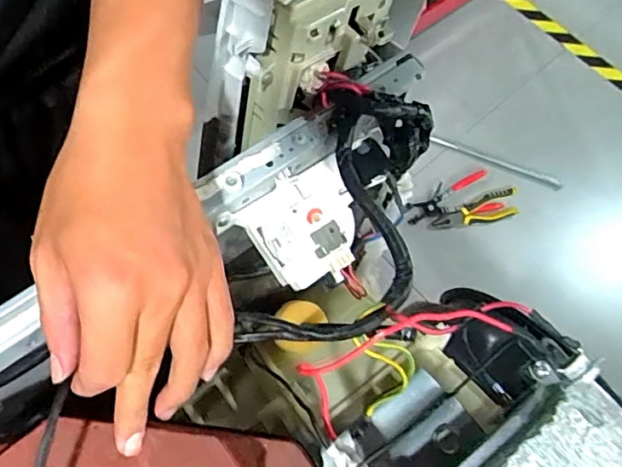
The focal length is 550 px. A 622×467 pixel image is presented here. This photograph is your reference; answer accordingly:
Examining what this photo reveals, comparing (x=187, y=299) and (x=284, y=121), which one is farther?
(x=284, y=121)

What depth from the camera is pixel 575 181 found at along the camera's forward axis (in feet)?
2.786

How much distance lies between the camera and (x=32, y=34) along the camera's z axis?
28.1 centimetres

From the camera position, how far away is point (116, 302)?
0.737ft

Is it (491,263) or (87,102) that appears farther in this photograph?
(491,263)

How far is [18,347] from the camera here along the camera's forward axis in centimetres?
29.0

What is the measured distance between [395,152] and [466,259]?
66.4 centimetres

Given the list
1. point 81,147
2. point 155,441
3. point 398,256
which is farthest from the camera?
point 398,256

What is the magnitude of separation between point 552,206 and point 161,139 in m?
0.793

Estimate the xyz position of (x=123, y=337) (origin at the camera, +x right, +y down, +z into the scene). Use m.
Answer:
(-0.080, 0.045, 0.234)

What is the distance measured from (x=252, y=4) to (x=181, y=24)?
0.046 m

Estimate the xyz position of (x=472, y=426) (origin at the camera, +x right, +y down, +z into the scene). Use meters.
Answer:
(0.089, 0.107, 0.304)

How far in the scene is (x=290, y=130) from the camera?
333 mm

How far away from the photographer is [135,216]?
0.235 meters

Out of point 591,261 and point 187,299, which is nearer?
point 187,299

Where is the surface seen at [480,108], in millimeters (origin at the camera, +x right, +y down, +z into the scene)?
(313, -231, 1015)

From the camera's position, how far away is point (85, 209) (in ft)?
0.748

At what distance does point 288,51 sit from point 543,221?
0.731 m

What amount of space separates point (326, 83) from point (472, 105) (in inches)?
30.37

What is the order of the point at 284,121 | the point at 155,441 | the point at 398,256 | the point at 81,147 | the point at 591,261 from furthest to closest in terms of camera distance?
1. the point at 591,261
2. the point at 284,121
3. the point at 398,256
4. the point at 155,441
5. the point at 81,147

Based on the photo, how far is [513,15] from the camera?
0.972 m

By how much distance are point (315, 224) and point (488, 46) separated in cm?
81.9

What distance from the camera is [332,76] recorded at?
33.2 cm
